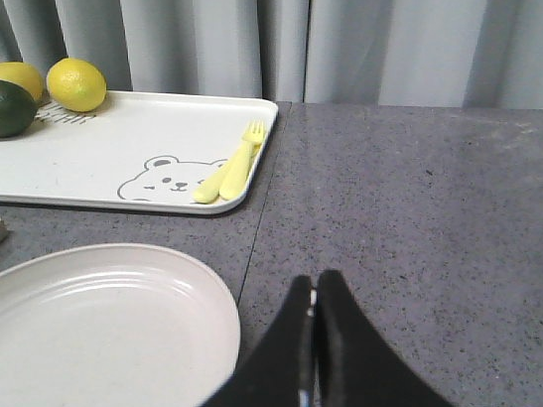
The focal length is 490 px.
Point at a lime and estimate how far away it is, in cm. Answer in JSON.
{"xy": [17, 106], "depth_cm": 55.8}
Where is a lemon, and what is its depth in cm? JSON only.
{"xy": [76, 86], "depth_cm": 60.4}
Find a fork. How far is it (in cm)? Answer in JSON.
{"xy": [233, 183], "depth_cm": 48.0}
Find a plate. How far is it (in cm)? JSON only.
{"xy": [119, 333], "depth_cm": 33.2}
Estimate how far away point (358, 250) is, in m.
0.414
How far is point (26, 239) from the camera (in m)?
0.420
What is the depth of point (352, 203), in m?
0.478
